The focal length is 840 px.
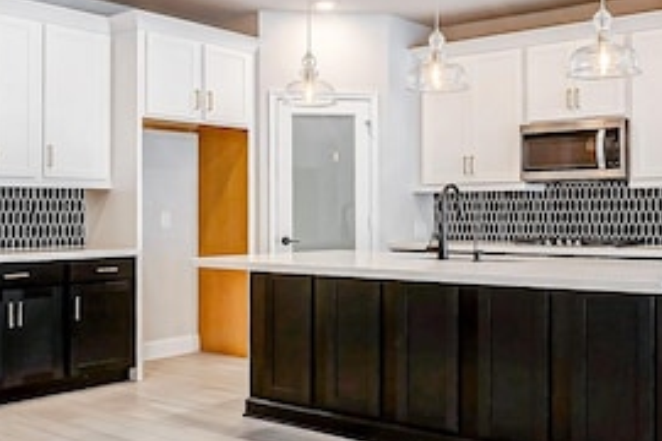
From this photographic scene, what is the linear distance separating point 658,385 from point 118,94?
13.7 feet

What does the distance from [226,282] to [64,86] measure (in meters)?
2.05

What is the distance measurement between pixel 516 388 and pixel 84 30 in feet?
12.8

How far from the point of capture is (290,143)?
667cm

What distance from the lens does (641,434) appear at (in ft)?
10.6

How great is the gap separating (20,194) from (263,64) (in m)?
2.07

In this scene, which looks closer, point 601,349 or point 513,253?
point 601,349

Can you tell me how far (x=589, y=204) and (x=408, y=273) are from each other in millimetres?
3044

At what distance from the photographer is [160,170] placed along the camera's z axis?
6.74 meters

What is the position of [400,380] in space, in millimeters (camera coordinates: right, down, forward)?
(335, 761, 3987)

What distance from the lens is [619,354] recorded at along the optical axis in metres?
3.29

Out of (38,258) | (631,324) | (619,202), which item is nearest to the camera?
(631,324)

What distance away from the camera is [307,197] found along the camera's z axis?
670cm

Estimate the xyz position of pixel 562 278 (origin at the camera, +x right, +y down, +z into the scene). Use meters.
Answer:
(0.93, 0.23, 3.34)

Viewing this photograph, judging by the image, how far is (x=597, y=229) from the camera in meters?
6.32

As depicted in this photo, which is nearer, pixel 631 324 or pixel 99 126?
pixel 631 324

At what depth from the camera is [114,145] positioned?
19.8 feet

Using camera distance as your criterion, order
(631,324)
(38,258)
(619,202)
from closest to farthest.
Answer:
1. (631,324)
2. (38,258)
3. (619,202)

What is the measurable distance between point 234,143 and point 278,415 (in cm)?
279

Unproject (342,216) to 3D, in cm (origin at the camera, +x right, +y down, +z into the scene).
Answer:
(10, -3, 677)

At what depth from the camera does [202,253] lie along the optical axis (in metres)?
7.04

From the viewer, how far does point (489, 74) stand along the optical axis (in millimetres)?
6541
